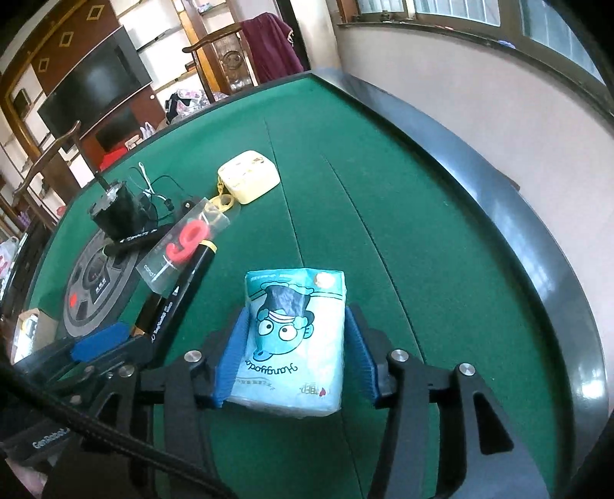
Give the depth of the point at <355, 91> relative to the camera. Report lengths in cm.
roughly 33.6 centimetres

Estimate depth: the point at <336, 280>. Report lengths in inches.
roughly 4.1 inches

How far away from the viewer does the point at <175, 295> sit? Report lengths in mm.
roughly 166 millimetres

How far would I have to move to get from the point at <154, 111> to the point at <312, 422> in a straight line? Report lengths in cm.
roughly 242.2 centimetres

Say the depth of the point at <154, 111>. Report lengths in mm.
roughly 1604 millimetres

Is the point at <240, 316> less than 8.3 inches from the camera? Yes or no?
yes

